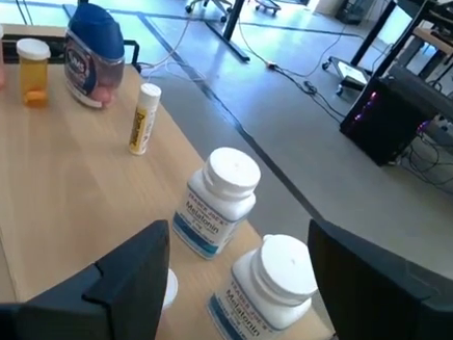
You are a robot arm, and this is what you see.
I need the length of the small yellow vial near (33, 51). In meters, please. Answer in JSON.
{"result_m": 0.065}
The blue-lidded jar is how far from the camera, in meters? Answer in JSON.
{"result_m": 0.308}
